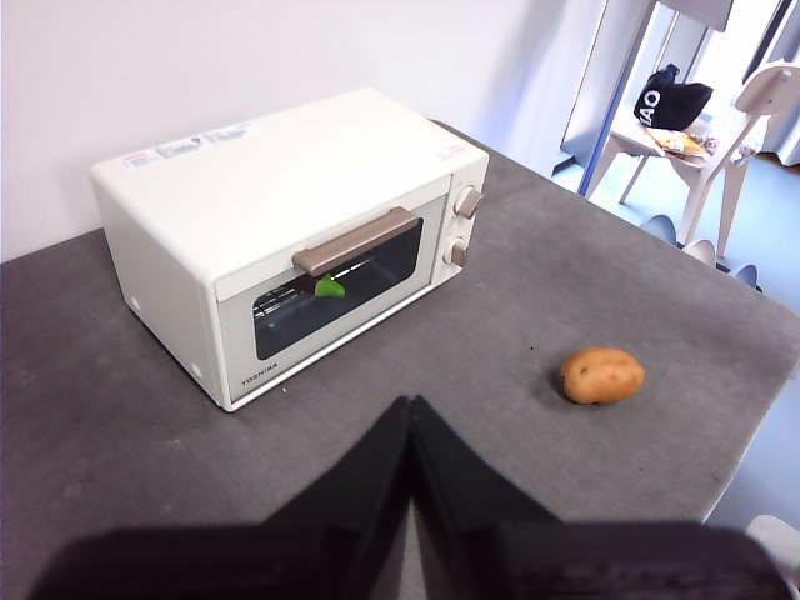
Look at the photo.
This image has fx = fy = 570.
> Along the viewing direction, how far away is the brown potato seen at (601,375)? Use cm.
Roughly 62.0 centimeters from the viewpoint.
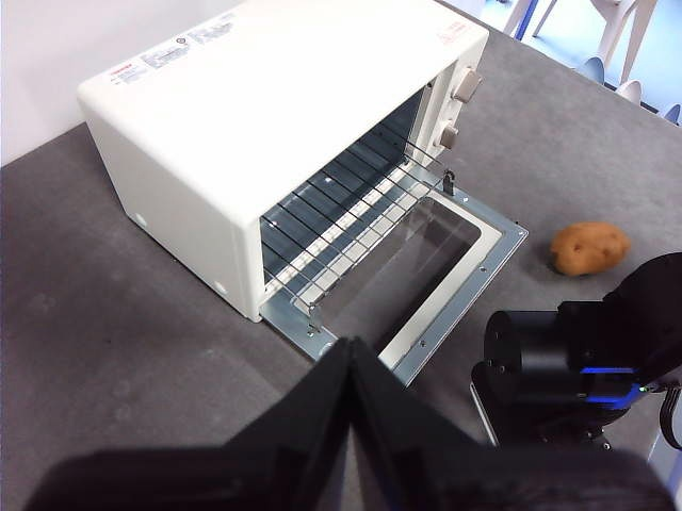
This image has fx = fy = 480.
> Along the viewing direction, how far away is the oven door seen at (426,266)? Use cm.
Roughly 59.1 centimeters from the viewpoint.
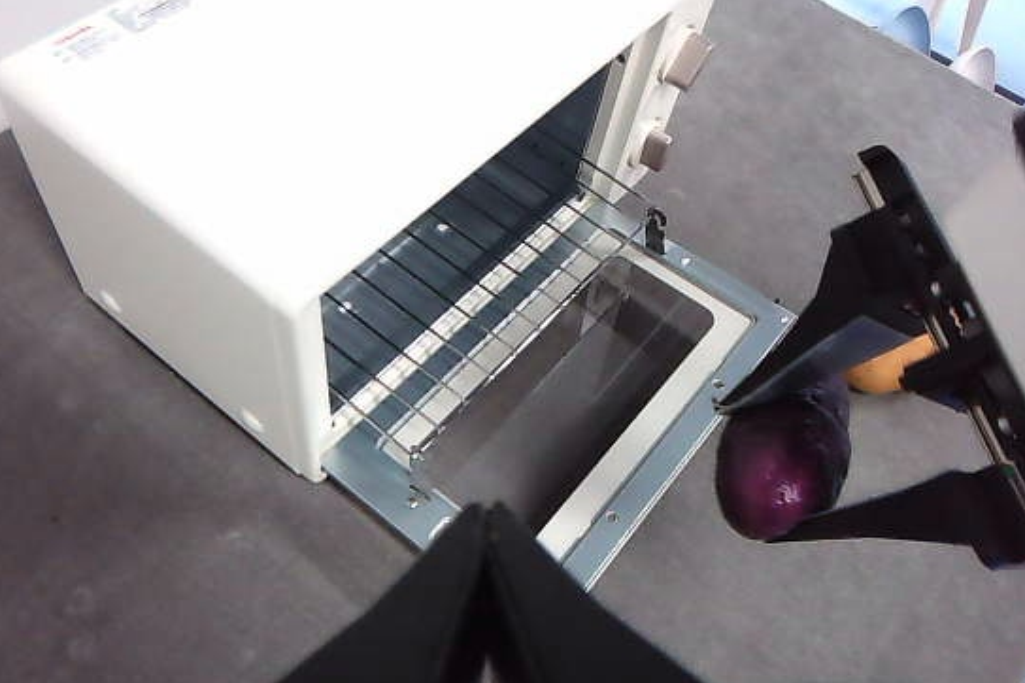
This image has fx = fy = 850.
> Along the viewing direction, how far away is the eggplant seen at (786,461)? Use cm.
Roughly 30.6 centimeters from the viewpoint.
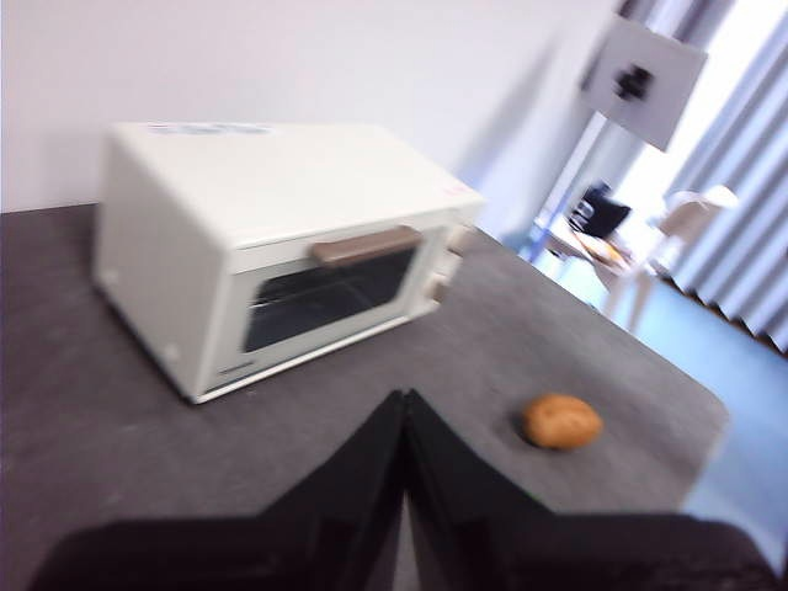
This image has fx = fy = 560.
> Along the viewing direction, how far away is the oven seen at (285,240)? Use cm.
Roughly 45.8 centimeters from the viewpoint.
